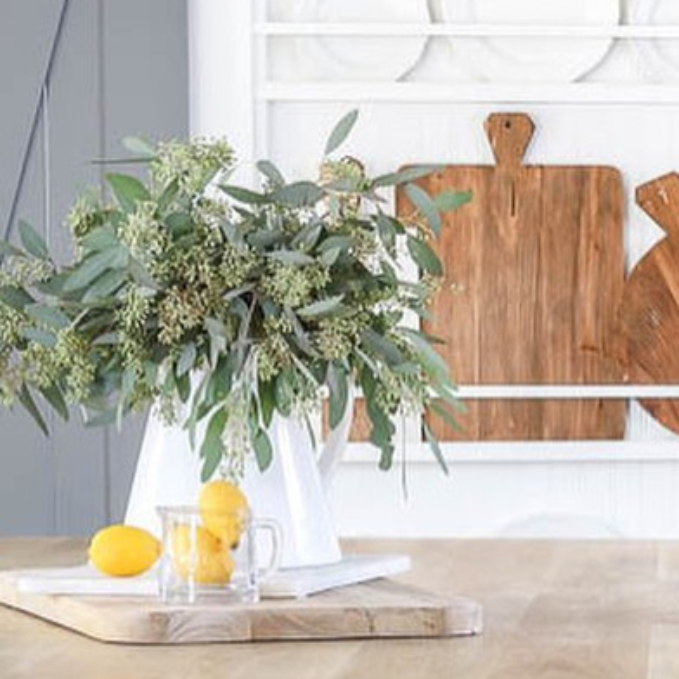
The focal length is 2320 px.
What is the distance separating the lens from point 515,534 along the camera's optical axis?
4.27m

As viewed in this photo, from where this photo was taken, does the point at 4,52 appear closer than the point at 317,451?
No

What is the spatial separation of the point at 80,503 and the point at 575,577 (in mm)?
1693

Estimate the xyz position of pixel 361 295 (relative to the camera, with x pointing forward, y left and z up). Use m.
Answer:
(2.56, -0.02, 0.05)

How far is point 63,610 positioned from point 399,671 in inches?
19.7

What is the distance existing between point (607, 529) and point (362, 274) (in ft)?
6.02

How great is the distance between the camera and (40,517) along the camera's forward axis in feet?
14.2

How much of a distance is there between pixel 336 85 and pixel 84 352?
1.84 m

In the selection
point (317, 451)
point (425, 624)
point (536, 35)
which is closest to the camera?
point (425, 624)

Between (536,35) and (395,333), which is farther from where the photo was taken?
(536,35)

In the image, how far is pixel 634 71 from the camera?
14.2 feet

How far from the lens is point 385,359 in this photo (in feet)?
8.41

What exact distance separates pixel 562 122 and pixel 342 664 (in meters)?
2.35

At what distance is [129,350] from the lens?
2.50 m

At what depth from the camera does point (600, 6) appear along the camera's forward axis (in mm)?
4300

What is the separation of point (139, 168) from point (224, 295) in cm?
204

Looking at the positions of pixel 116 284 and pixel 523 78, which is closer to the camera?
pixel 116 284

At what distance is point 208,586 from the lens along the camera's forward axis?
242 cm

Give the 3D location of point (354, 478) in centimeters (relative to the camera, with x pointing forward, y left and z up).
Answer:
(433, -3, -26)

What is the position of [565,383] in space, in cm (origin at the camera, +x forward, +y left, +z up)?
(430, -42, -8)

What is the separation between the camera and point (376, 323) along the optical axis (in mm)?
2562

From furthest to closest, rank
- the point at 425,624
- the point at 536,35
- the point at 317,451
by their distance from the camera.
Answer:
the point at 536,35, the point at 317,451, the point at 425,624

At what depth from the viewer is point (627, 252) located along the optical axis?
14.2ft
